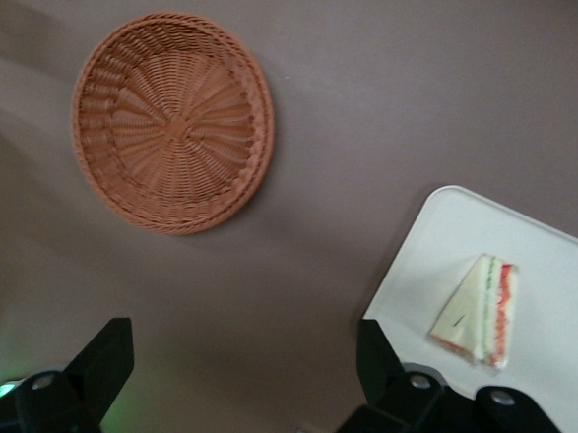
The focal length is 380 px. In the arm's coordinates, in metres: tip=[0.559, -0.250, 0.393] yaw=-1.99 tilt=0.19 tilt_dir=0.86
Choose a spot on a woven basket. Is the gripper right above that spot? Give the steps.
Woven basket: at (173, 113)
Spot straight below the gripper: (315, 207)
Gap right in the image ≈ -0.203 m
Gap up in the image ≈ 0.136 m
Image right, in the arm's axes = (cos(yaw), sin(yaw)) = (cos(-1.99), sin(-1.99)) = (-0.407, -0.913)
Image up, in the arm's axes = (-sin(yaw), cos(yaw)) = (0.913, -0.407)
Move = gap right * image right + gap up * image up = -0.203 * (-0.407, -0.913) + 0.136 * (0.913, -0.407) = (0.207, 0.130) m
Target = tip + move = (0.559, -0.250) + (0.207, 0.130) = (0.766, -0.120) m
Length of the move = sqrt(0.207^2 + 0.130^2) = 0.244 m
Lined up (within 0.02 m)? 0.244 >= 0.02, so no
